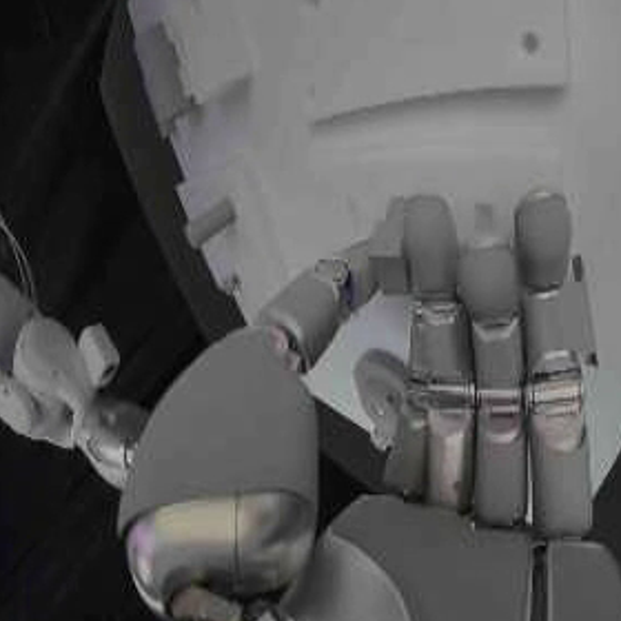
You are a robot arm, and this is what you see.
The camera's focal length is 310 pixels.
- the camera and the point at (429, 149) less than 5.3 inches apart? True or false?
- True.
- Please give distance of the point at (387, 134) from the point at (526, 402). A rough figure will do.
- About 4 inches.
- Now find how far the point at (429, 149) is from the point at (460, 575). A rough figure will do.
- About 4 inches.
